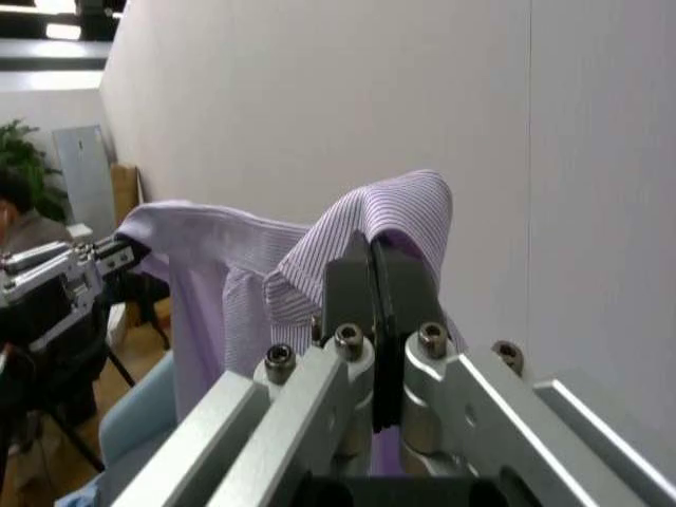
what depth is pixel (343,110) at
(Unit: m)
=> 0.871 m
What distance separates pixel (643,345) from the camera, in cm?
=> 47.0 cm
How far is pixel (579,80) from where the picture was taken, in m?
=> 0.483 m
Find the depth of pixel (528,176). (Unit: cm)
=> 55.6 cm
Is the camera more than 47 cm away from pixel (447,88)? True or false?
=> true
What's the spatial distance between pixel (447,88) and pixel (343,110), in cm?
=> 29.9 cm
